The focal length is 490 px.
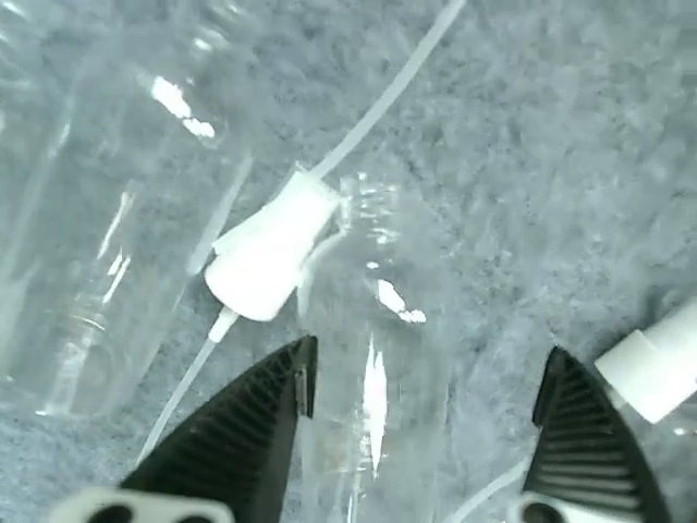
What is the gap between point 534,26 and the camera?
12.4cm

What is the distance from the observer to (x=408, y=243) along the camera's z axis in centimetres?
14.4

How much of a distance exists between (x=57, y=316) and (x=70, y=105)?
6.5 centimetres

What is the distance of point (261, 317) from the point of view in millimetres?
132

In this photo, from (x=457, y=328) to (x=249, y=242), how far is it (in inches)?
2.74

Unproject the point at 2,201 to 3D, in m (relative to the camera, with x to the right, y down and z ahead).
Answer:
(-0.103, -0.018, 0.141)

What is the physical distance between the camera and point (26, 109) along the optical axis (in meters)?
0.132

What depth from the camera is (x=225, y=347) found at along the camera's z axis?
15.8 centimetres

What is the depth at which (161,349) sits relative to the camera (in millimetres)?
158

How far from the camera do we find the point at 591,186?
138 millimetres

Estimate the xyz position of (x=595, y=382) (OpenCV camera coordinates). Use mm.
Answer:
(52, 27, 109)

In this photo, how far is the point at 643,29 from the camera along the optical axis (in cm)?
12.4

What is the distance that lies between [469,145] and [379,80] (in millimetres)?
30

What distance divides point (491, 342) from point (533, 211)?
43 millimetres

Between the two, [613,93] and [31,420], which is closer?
[613,93]

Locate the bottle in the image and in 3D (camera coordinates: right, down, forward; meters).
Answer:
(376, 380), at (0.005, 0.039, 0.161)

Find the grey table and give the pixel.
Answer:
(566, 165)
